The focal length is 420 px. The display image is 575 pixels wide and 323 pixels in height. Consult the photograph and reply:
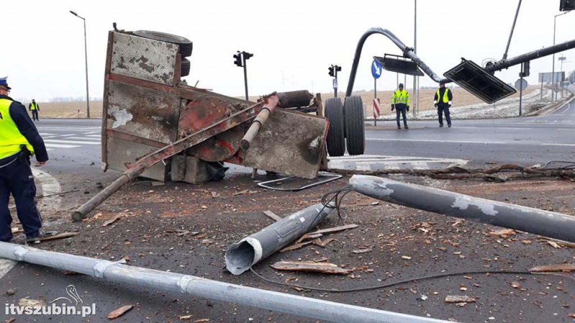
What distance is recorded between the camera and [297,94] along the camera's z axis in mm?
6695

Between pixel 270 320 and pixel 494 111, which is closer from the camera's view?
pixel 270 320

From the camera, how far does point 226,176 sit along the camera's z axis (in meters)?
7.53

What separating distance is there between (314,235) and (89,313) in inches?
82.9

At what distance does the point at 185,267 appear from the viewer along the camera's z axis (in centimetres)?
378

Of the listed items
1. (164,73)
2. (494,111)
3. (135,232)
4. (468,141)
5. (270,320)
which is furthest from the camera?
(494,111)

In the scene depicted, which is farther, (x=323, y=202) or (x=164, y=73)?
(x=164, y=73)

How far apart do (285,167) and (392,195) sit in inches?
131

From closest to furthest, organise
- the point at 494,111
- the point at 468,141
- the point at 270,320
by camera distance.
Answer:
the point at 270,320 < the point at 468,141 < the point at 494,111

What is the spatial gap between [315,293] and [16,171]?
10.9 feet

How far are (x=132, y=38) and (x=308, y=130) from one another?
2924 millimetres

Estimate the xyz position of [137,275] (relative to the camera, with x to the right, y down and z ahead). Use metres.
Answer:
(-1.14, 0.87, 3.22)

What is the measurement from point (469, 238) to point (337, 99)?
3.42 meters

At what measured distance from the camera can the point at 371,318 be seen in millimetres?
2428

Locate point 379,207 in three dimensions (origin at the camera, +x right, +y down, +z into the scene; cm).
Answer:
(113, 56, 517)

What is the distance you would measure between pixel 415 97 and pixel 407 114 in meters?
4.35

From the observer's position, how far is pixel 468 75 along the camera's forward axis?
6.43 metres

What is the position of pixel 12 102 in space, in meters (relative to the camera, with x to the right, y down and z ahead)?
(-2.83, -0.61, 4.35)

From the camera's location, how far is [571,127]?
608 inches

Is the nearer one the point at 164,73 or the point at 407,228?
the point at 407,228

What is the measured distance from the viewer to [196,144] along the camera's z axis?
6.30 m

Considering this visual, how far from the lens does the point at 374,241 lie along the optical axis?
4.14 metres

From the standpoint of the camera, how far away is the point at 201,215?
5203 mm
